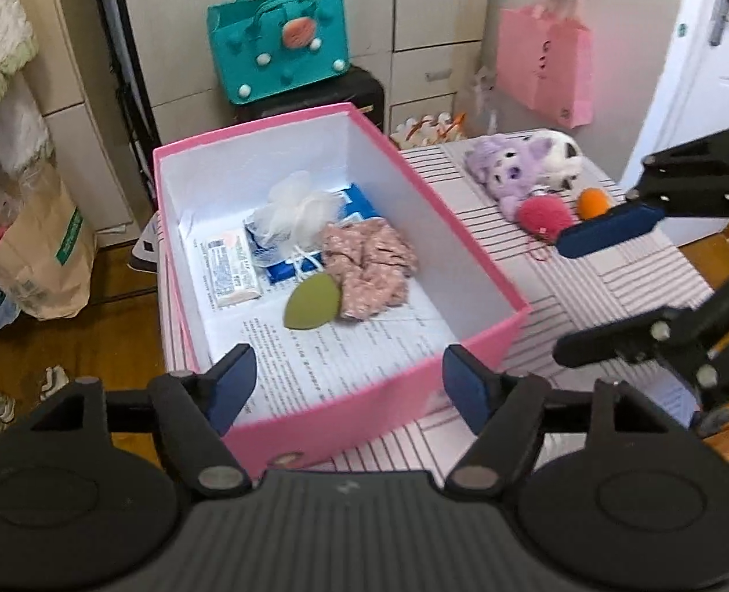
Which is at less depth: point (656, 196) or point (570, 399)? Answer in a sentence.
When point (656, 196) and point (570, 399) are compared by distance to the camera, the closer is point (570, 399).

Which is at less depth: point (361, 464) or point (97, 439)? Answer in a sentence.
When point (361, 464) and point (97, 439) are compared by distance to the camera, the closer is point (97, 439).

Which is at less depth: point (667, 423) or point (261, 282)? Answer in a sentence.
When point (667, 423) and point (261, 282) are compared by distance to the camera, the closer is point (667, 423).

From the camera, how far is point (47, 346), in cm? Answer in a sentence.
The photo places point (47, 346) at a depth of 105.1 cm.

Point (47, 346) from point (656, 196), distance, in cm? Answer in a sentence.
Point (656, 196) lies at a distance from point (47, 346) of about 142.5 cm.

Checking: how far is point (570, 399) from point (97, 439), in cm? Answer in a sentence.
In the real scene, point (570, 399) and point (97, 439) are separated by 10.1 cm, point to point.

